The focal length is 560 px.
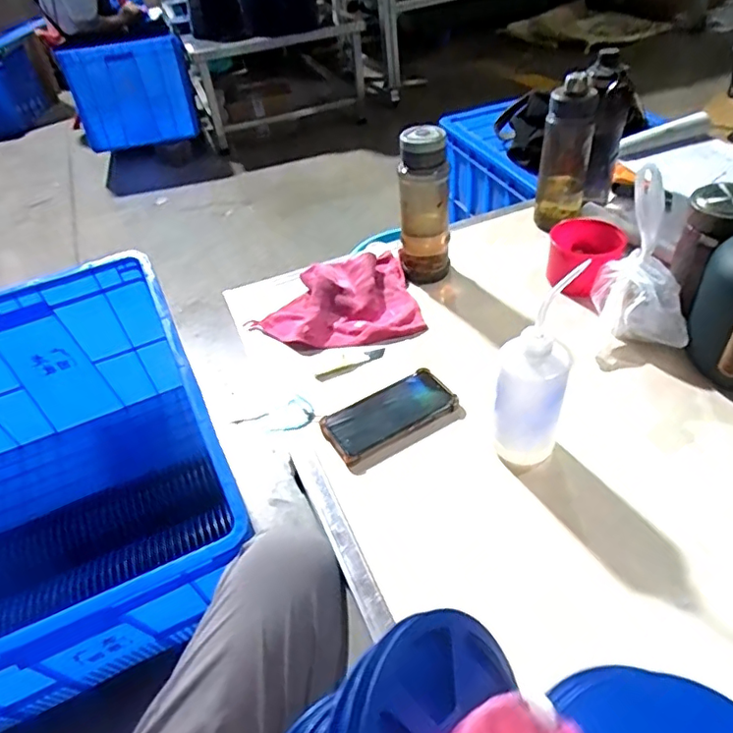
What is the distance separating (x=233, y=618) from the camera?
0.51m

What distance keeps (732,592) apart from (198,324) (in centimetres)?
155.7

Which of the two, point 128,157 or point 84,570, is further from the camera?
point 128,157

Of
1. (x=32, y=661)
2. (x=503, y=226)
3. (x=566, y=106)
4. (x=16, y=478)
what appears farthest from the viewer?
(x=16, y=478)

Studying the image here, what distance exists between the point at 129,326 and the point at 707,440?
99.3 cm

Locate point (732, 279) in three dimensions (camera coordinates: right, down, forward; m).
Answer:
(0.407, -0.097, 0.626)

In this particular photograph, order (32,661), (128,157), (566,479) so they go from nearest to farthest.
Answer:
1. (566,479)
2. (32,661)
3. (128,157)

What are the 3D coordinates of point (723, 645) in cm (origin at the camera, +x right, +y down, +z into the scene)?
(30.6, 23.9, 48.3)

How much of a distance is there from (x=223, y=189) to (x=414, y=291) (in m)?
1.70

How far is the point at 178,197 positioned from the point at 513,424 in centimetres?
206.0

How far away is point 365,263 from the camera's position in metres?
0.89

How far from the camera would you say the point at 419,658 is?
1.124 feet

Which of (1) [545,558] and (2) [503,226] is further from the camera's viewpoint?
(2) [503,226]

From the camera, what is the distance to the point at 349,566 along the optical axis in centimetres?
56.2

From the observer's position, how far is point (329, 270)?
0.87 metres

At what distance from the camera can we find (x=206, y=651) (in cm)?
50.2

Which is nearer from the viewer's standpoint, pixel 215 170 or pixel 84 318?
pixel 84 318

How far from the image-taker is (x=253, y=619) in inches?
20.05

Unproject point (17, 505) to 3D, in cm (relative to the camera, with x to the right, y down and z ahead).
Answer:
(-73.8, 29.4, 118.9)

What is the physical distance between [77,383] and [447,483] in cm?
88.1

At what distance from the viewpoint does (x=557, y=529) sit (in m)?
0.58

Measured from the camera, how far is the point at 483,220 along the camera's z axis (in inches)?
39.88

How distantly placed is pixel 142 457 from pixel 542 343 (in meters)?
1.00
